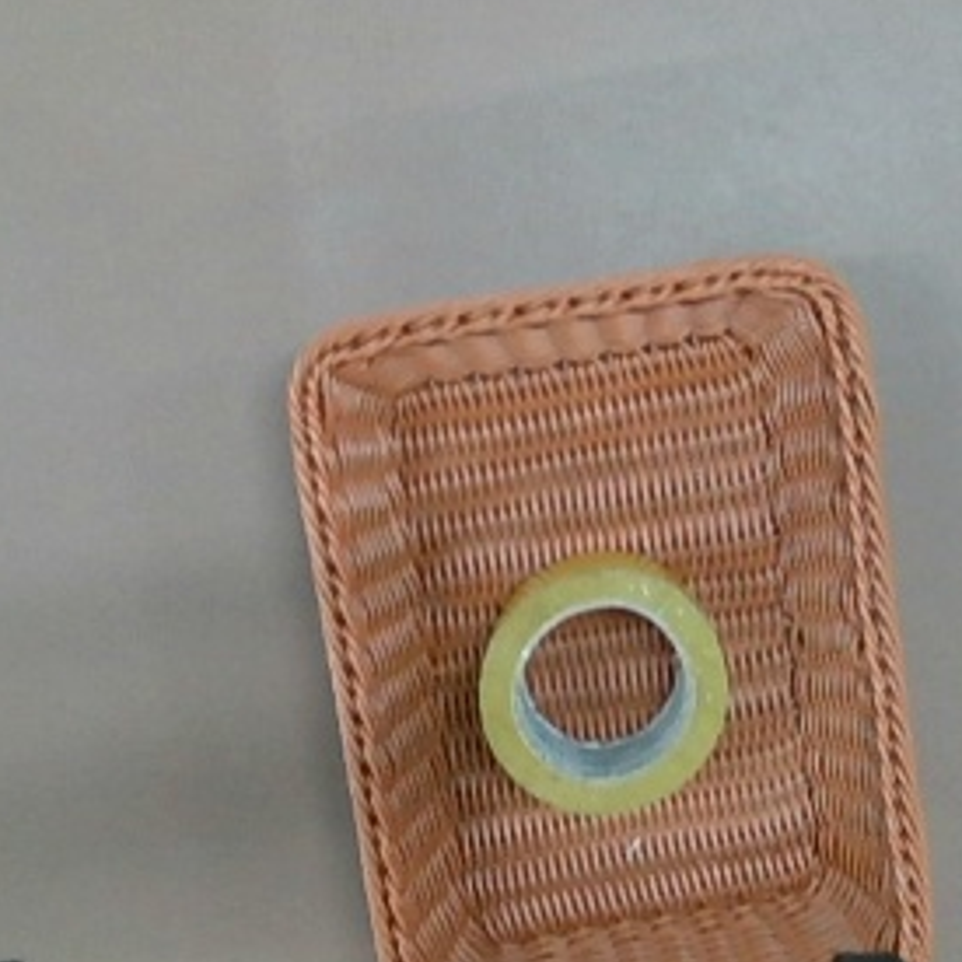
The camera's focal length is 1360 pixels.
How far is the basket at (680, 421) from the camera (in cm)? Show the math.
Physical span ≈ 24.1 cm
Edges: (340, 710), (893, 624)
Span in pixels = √((893 − 340)² + (710 − 624)²) = 560 px
Distance = focal length × physical span ÷ span in pixels = 1360 × 24.1 ÷ 560 = 58.5 cm
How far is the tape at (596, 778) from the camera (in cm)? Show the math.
Physical span ≈ 11.7 cm
Edges: (603, 554), (603, 813)
Span in pixels = 813 − 554 = 259 px
Distance = focal length × physical span ÷ span in pixels = 1360 × 11.7 ÷ 259 = 61.4 cm
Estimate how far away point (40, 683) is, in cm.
65.6
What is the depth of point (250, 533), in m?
0.642
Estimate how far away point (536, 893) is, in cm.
65.7
